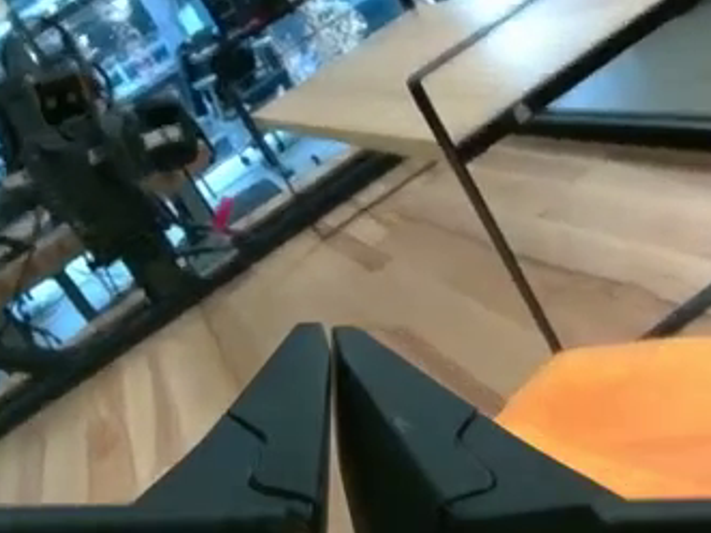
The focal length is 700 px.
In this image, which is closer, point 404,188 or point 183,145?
point 183,145

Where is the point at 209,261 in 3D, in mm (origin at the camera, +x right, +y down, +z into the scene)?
(-164, -6, 770)

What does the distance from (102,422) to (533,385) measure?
421 millimetres

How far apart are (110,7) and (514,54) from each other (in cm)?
411.6

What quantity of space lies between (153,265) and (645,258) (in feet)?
1.598

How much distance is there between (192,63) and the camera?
4078 mm

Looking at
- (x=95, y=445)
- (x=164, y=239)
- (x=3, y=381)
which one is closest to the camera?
(x=95, y=445)

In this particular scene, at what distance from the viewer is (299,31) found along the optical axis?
4217 millimetres

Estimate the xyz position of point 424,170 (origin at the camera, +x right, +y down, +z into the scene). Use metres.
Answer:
(0.070, -0.101, 0.743)

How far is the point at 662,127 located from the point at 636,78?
2628 millimetres

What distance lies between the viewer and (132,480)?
0.506 m

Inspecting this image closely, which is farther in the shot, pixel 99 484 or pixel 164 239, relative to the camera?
pixel 164 239

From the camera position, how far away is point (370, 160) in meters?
0.802

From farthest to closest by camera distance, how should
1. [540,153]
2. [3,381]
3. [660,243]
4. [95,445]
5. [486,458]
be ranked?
[3,381] → [540,153] → [95,445] → [660,243] → [486,458]

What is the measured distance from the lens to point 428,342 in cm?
46.7

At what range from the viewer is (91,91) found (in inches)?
22.59

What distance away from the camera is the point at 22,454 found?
644 millimetres

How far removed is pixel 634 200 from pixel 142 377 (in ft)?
1.467

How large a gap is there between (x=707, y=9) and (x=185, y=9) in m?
2.717

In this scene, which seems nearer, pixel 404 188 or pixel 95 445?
pixel 95 445

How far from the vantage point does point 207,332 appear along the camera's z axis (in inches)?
26.36

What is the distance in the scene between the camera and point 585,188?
0.540 m

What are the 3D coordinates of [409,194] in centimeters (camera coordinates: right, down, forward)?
(5.1, -7.2, 70.4)
